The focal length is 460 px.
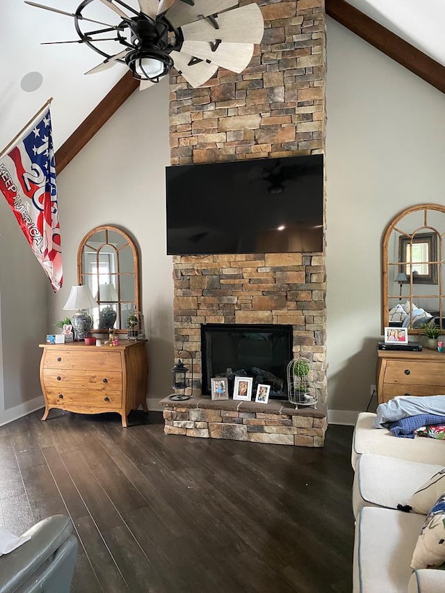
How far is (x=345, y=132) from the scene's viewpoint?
441 cm

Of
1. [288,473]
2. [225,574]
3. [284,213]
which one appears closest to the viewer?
[225,574]

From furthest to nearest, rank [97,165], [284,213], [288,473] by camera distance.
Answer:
[97,165] → [284,213] → [288,473]

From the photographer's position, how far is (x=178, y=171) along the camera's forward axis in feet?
14.1

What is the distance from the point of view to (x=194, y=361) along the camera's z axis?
441cm

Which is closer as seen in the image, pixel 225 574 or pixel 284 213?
pixel 225 574

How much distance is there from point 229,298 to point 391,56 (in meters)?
2.67

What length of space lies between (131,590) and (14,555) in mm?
1087

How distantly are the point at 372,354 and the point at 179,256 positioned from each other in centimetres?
208

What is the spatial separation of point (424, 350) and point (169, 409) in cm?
234

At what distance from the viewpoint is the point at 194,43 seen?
2332mm

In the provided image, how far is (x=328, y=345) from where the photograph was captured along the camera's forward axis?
14.8 ft

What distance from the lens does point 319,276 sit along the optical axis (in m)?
4.02

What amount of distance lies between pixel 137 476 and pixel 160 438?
79 cm

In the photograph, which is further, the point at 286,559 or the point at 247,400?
the point at 247,400

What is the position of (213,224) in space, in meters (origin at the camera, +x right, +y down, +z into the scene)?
(-0.09, -0.66, 4.23)

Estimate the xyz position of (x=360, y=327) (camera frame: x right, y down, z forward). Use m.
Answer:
(1.33, 0.30, 4.44)

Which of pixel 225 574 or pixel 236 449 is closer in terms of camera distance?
pixel 225 574

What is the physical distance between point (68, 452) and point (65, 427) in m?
0.69

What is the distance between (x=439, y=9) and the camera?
311 centimetres

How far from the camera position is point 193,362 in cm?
441

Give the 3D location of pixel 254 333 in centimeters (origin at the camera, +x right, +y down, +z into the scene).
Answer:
(30, 34, 430)

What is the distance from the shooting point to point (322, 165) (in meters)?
3.92
